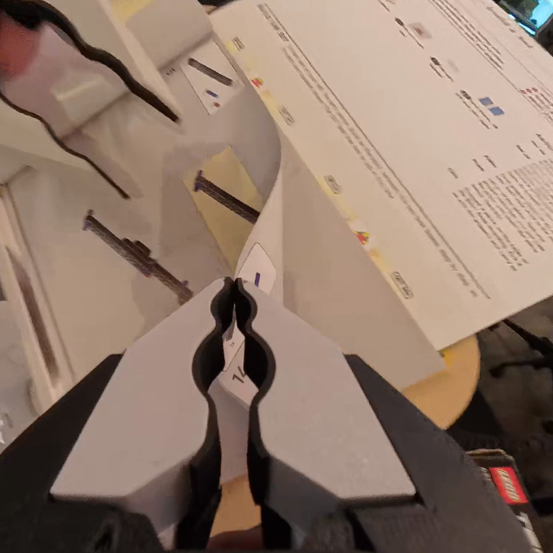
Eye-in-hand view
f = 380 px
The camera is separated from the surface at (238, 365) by 18.6 centimetres.
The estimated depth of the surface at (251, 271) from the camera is 16.4 centimetres.
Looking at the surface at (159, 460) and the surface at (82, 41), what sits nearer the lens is the surface at (159, 460).
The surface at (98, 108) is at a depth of 27.8 centimetres.
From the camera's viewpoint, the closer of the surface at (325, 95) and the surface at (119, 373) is the surface at (119, 373).
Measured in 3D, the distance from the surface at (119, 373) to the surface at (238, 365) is 10.7 centimetres.
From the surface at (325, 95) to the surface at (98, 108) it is 15.9 centimetres.
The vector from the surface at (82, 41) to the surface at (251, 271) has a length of 12.3 centimetres.
